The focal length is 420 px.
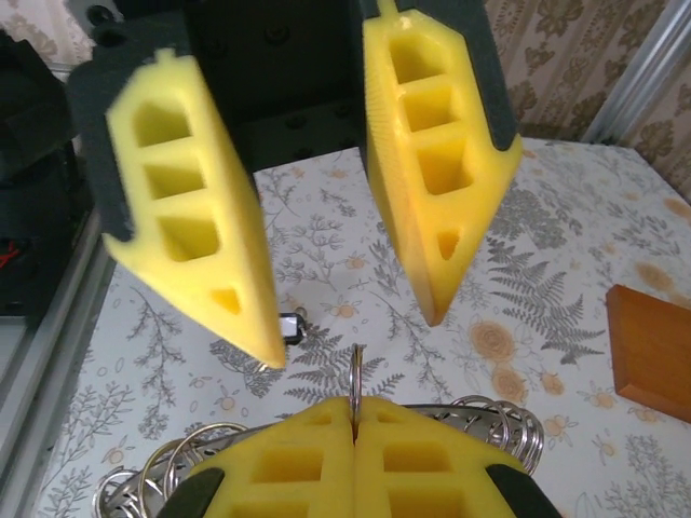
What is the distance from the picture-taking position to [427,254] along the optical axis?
81 mm

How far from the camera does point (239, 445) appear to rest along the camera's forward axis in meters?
0.07

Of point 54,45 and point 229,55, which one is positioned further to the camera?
point 54,45

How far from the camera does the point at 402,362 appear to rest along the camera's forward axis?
13.28 inches

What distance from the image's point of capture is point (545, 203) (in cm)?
52.7

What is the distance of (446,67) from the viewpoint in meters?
0.09

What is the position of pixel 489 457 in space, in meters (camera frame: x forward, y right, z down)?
(0.065, 0.022, 0.031)

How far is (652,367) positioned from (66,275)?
19.47 inches

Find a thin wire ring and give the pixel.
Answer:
(353, 373)

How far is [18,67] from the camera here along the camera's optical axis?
273 mm

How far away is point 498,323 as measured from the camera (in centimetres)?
38.1

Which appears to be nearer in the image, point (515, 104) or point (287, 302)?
point (287, 302)

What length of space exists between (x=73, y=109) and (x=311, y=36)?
6.0 cm

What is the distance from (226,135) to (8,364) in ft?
0.98

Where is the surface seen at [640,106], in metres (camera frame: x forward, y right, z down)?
(0.677, 0.474, -0.247)

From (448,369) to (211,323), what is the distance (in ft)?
0.95

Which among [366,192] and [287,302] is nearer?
[287,302]

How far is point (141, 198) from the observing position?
0.262 feet
